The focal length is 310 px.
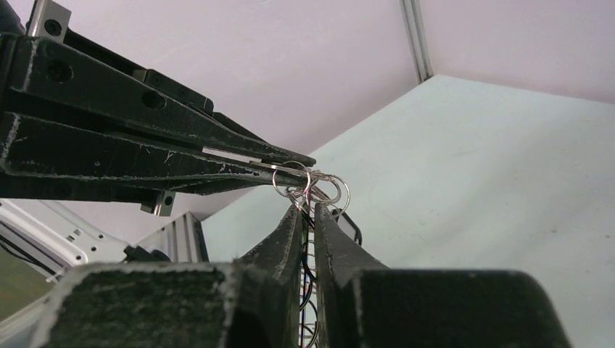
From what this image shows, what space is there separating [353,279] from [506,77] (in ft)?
2.55

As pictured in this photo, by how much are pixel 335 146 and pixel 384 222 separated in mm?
292

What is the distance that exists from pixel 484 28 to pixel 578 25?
0.17 metres

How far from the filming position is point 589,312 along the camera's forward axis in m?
0.30

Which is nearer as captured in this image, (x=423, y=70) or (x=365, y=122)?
(x=365, y=122)

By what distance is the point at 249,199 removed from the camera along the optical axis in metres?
0.71

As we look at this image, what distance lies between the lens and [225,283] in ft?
0.11

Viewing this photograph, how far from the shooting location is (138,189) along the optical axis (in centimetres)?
17.4

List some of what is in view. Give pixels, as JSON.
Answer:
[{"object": "small rings", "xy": [304, 190]}]

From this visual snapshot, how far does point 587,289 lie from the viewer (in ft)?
1.05

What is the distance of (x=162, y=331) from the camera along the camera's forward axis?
0.099 feet

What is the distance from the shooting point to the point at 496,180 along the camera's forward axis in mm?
476

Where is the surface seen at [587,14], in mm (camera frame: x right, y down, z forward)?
(427, -247, 476)

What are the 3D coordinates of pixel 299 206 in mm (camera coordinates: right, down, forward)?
(-5, 14, 136)

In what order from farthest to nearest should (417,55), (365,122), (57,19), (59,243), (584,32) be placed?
1. (417,55)
2. (365,122)
3. (584,32)
4. (59,243)
5. (57,19)

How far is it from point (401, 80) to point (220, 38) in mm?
496

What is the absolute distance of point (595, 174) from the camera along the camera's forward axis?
416mm

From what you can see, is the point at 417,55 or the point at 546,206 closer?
the point at 546,206
